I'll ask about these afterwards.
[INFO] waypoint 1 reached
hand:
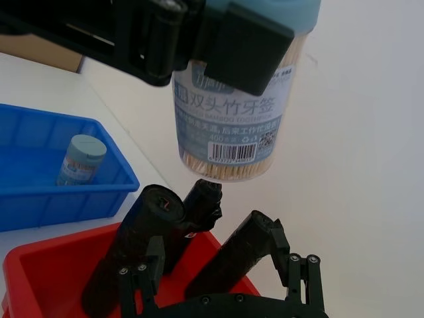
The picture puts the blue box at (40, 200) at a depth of twenty-nine centimetres.
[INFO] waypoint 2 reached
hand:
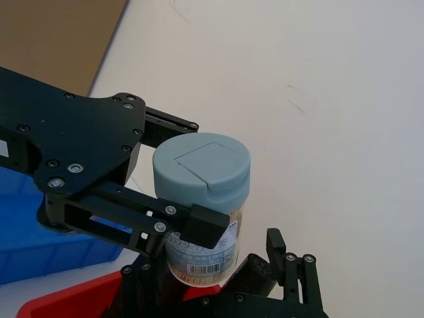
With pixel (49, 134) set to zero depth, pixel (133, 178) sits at fifty centimetres.
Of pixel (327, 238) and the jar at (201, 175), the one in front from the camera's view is the jar at (201, 175).
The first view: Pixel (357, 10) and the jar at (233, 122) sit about thirty-six centimetres from each other.
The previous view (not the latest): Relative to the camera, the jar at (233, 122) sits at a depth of ten centimetres.
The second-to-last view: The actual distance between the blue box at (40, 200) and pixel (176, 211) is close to seventeen centimetres.
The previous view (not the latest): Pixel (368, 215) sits thirty-four centimetres from the camera.
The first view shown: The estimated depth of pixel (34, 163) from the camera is forty centimetres.
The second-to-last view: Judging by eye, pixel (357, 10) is thirty-five centimetres from the camera.
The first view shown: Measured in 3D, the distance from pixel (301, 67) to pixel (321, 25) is six centimetres.
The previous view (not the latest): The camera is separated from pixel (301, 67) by thirty-nine centimetres.
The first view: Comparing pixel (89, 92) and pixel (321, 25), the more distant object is pixel (89, 92).
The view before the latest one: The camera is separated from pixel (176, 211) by twenty-three centimetres.
